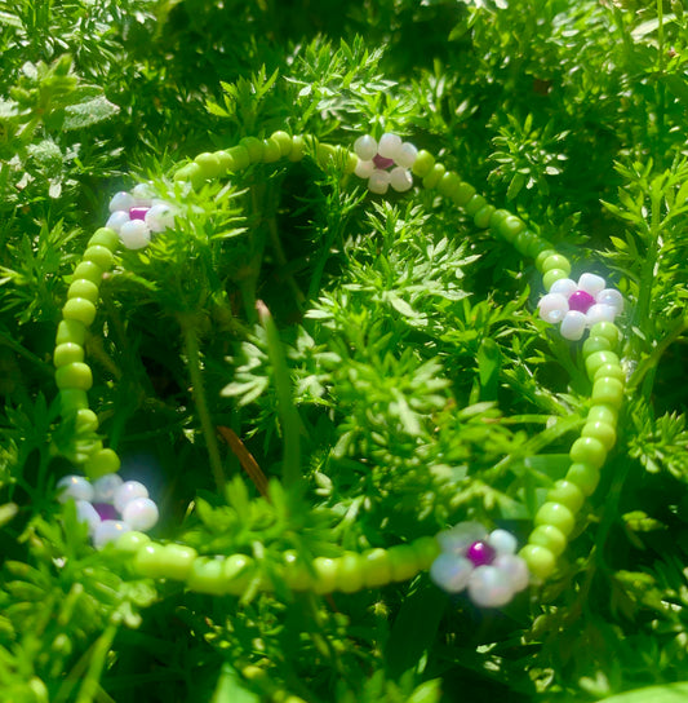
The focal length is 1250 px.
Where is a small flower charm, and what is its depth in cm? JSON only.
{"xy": [479, 565], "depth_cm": 12.2}
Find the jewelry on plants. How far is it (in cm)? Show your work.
Position in the image: (353, 569)
Endpoints: (54, 363), (616, 421)
Size in pixels = sqrt((616 - 54)**2 + (421 - 363)**2) = 565 px
Physical size ~ 5.9 cm
Depth = focal length * physical size / size in pixels = 1250 * 5.9 / 565 = 13.1 cm
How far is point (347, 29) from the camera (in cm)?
18.6
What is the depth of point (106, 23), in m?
0.16
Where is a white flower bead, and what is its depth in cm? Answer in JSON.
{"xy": [489, 587], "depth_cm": 11.9}
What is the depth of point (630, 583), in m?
0.13
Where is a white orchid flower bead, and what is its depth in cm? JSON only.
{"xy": [580, 304], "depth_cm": 14.2}
